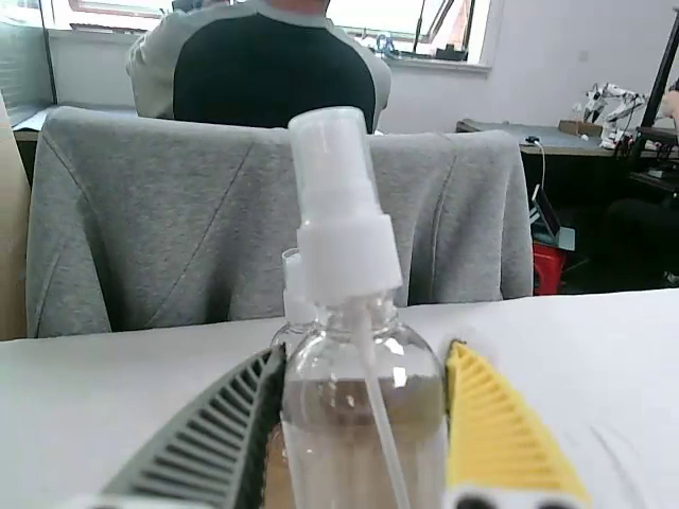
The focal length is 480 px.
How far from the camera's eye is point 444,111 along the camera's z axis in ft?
8.931

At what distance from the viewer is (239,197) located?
1.533ft

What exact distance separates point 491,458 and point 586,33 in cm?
320.0

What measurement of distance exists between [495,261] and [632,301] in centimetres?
16.9

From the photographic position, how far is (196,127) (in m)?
0.435

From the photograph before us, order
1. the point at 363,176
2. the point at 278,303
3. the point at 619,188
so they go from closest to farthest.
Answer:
the point at 363,176
the point at 278,303
the point at 619,188

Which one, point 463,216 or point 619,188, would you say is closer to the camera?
point 463,216

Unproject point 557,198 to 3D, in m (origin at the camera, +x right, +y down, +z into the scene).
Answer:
(0.860, -0.229, 1.908)

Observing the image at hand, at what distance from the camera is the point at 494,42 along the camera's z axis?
8.618ft

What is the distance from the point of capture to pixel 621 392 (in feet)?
1.416

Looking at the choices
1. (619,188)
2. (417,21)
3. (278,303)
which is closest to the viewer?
(278,303)

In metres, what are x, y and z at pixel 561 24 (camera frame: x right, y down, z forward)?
(1.219, -1.279, 2.653)

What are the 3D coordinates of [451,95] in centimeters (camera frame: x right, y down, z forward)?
(62.1, -90.2, 269.6)

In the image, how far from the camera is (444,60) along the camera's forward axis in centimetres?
261.9

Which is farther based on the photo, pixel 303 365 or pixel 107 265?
pixel 107 265

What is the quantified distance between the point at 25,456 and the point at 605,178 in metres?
2.072

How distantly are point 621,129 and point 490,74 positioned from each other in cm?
104.0

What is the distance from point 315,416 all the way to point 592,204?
2102 millimetres

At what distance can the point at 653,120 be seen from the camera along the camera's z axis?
66.97 inches

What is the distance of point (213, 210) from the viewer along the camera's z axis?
0.468m

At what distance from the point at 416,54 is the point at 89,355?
8.347ft

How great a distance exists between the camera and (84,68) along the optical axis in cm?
214.7

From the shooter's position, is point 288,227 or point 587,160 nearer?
point 288,227
